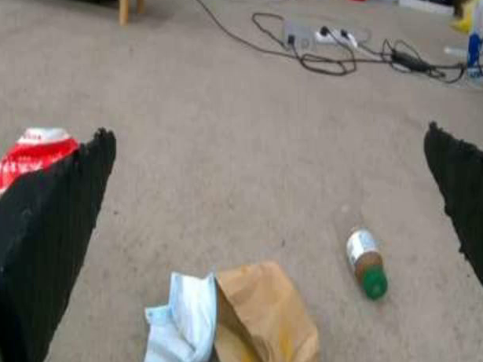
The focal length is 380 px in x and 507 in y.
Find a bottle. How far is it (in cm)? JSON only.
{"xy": [365, 260], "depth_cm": 63.4}
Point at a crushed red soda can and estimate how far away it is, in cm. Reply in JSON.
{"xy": [43, 146], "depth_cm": 72.3}
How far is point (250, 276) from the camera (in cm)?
52.0
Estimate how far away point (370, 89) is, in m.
1.457
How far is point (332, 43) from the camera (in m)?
1.866
